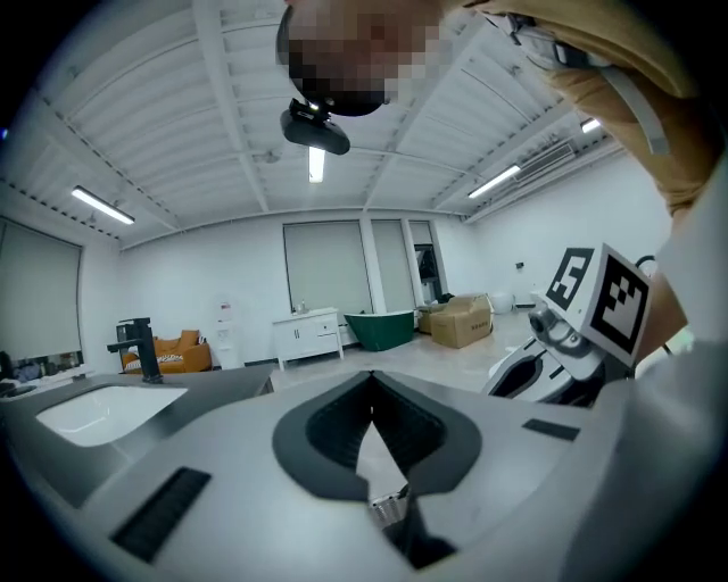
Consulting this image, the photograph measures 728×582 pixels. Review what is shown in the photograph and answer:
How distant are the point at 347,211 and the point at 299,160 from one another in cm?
152.9

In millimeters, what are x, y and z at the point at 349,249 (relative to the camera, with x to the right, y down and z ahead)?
(-362, -799, 3402)

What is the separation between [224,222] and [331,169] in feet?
7.42

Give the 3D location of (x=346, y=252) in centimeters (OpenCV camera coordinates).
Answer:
(-42.6, -72.3, 337.2)

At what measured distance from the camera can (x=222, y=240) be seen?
256.1cm

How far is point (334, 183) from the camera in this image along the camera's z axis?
260.5 cm

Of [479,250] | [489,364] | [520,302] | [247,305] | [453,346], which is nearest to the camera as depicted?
[489,364]

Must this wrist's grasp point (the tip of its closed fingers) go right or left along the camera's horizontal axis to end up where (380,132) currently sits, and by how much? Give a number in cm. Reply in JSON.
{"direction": "right", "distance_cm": 15.0}

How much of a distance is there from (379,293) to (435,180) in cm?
247.4

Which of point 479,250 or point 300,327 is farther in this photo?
point 479,250

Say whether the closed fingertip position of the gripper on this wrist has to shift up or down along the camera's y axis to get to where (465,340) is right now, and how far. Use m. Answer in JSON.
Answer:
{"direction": "down", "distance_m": 0.662}

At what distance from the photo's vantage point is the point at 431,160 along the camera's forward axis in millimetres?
2075

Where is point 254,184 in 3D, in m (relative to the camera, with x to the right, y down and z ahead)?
(-1.567, -1.444, 1.905)

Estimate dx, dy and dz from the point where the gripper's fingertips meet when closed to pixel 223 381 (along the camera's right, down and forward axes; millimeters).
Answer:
(-358, 172, 205)

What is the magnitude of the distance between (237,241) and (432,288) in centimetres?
438.2

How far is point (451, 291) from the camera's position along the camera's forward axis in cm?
387.1

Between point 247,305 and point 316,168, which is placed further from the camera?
point 247,305

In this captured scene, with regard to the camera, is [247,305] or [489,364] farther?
[247,305]

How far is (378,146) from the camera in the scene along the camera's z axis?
6.321 feet

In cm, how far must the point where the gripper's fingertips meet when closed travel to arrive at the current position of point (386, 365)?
216.1

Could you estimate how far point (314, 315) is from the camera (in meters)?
2.50

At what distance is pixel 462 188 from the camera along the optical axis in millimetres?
2800

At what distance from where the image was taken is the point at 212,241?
2.49m

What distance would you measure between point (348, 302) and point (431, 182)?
2854 millimetres

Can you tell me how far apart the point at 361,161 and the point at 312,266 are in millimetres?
1976

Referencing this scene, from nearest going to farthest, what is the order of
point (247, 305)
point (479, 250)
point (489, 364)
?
1. point (489, 364)
2. point (247, 305)
3. point (479, 250)

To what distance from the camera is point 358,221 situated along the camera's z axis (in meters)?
3.48
